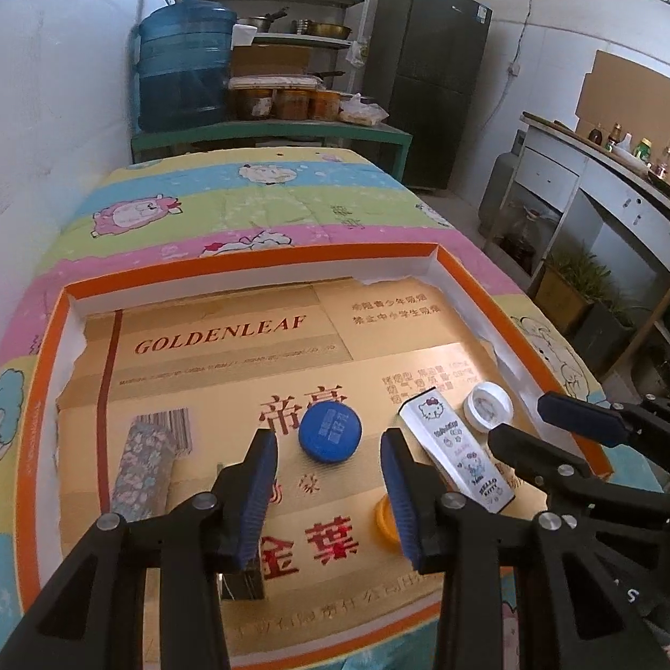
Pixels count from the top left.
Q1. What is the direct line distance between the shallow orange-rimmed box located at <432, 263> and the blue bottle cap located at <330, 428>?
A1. 18.5 cm

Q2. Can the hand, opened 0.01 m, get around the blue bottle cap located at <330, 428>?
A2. no

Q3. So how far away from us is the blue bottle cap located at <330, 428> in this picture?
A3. 15.0 cm

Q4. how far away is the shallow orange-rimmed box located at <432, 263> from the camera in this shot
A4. 26.9 cm

